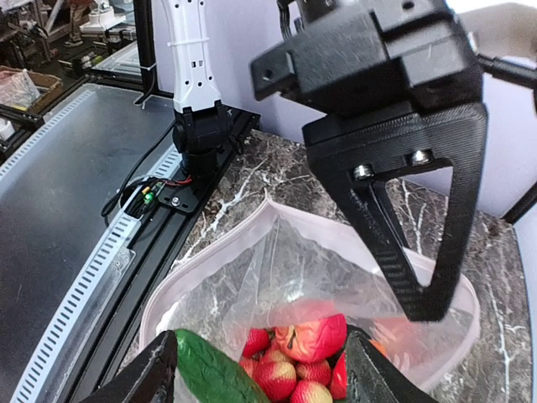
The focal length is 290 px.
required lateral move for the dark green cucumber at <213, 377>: Left.
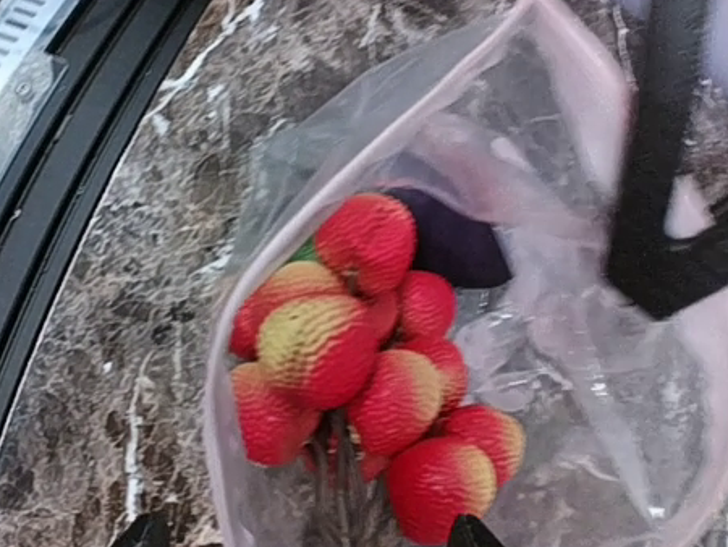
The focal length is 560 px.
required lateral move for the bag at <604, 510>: Right.
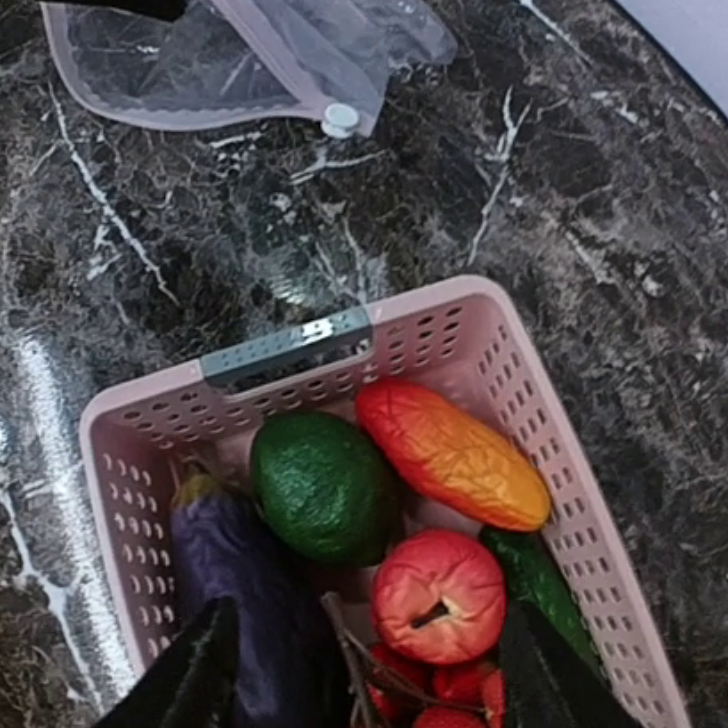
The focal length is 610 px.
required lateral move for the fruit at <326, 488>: Left.
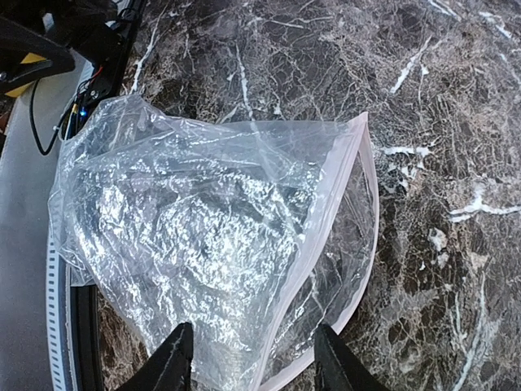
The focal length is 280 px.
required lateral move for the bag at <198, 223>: Left.
